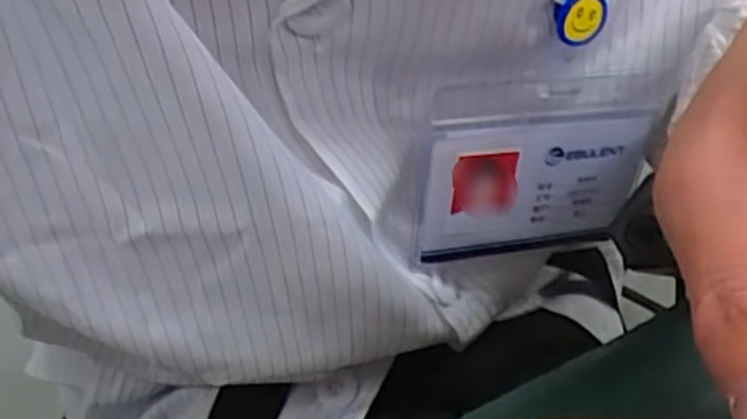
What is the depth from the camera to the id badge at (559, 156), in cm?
30.3
